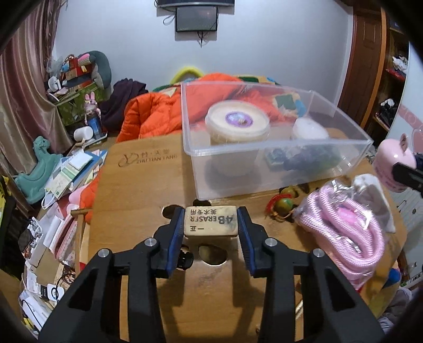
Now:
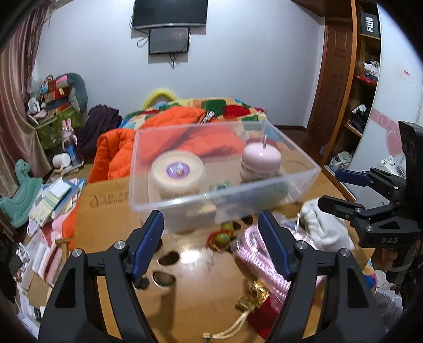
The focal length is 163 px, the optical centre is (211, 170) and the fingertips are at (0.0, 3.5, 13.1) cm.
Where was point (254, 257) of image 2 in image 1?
[322, 225]
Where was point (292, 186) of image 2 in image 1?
[343, 159]
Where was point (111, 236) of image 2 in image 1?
[141, 198]
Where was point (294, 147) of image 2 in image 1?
[344, 118]
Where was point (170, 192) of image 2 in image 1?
[235, 138]
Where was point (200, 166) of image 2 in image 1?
[263, 117]
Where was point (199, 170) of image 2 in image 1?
[263, 121]
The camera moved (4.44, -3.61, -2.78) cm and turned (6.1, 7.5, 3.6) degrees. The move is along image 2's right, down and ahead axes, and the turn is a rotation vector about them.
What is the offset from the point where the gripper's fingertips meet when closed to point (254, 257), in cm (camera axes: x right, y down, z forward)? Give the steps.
Same point in image 1: (322, 225)
Lens distortion: too large to triangulate
Depth by eye ≈ 15.4 cm
Right of the camera ≈ 4.7 cm
Down from the camera ≈ 9.5 cm
From the fingertips = (right, down, depth) − fingertips = (4.7, 9.5, 15.4) − (0.0, 3.5, 13.1) = (4.7, 6.0, 2.3) cm
Between the fingers? no
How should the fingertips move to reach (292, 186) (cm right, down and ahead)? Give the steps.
Same point in image 1: (343, 159)
Lens distortion: too large to triangulate
Depth by eye ≈ 20.7 cm
Right of the camera ≈ 11.3 cm
Down from the camera ≈ 2.2 cm
From the fingertips = (right, down, depth) − fingertips = (11.3, 2.2, 20.7) − (0.0, 3.5, 13.1) = (11.3, -1.3, 7.6) cm
Between the fingers? no
